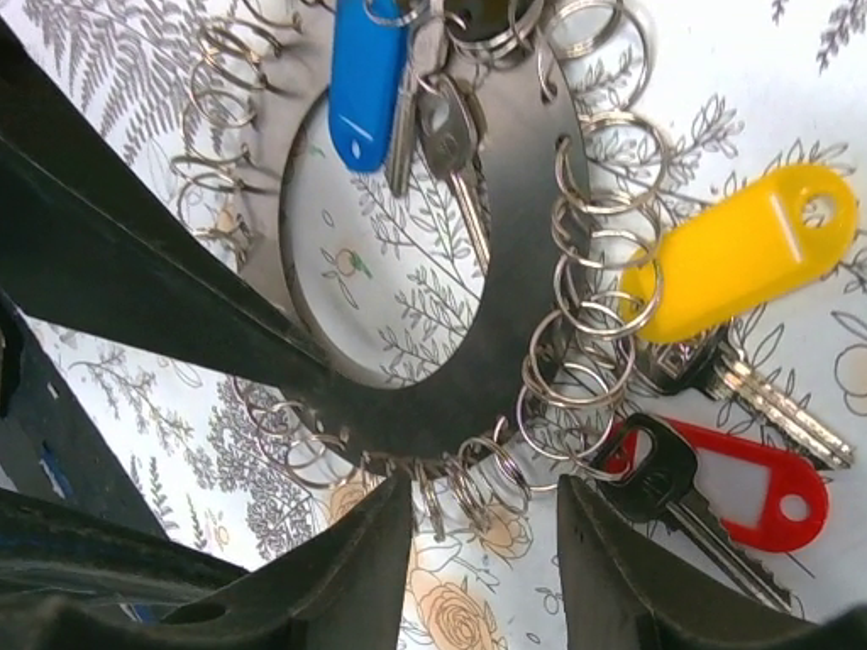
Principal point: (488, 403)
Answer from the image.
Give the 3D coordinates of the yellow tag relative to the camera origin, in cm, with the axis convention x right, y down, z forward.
(4.9, -2.9, 12.5)

